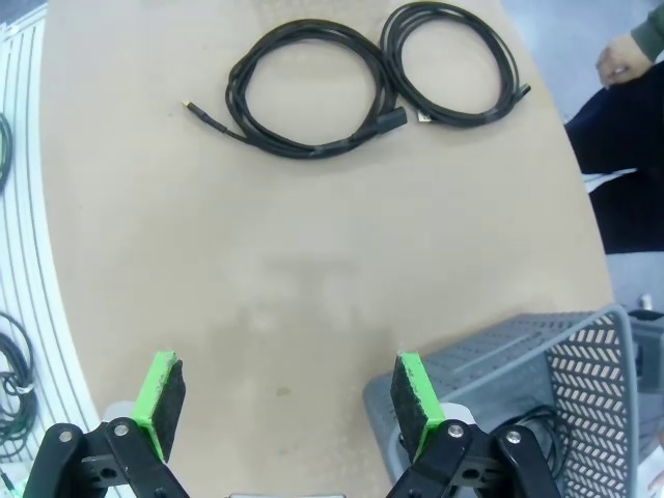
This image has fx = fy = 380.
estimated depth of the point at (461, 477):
7.8 cm.
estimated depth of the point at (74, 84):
31.9 cm.
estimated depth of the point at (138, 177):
32.3 cm.
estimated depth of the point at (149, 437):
8.8 cm.
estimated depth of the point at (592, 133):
63.6 cm.
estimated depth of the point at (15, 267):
29.9 cm.
